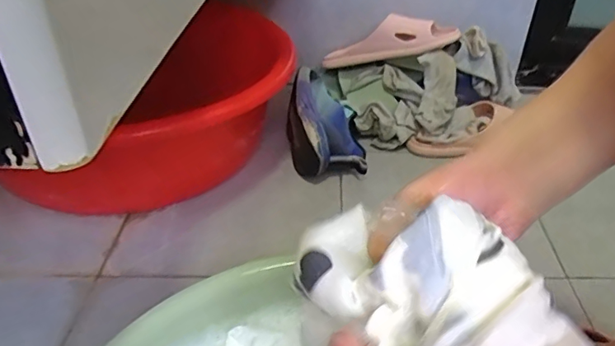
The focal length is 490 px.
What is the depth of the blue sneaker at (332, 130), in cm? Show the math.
Opposite edges: (301, 67), (324, 177)
True size across the view ≈ 18.8 cm
Size in the image = √((324 - 301)² + (177 - 67)²) = 112 px
Depth = focal length × true size / size in the image = 490 × 18.8 / 112 = 82.2 cm
